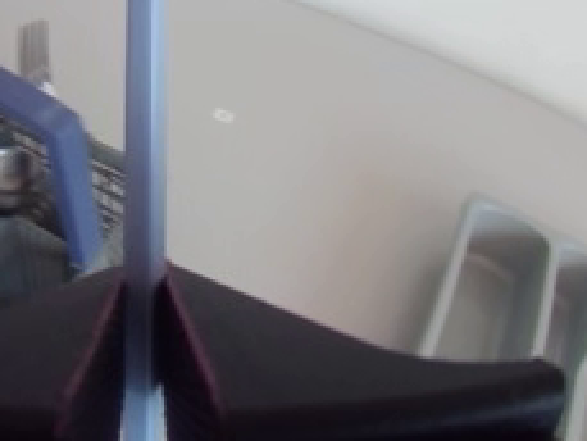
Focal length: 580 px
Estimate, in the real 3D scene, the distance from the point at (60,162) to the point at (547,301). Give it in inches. 14.3 inches.
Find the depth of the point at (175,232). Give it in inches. 18.1 inches.
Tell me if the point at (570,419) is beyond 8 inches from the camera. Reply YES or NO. YES.
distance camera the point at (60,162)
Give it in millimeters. 228 millimeters.
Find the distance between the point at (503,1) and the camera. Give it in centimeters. 65.7 centimeters.
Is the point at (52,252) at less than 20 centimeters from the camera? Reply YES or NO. NO.
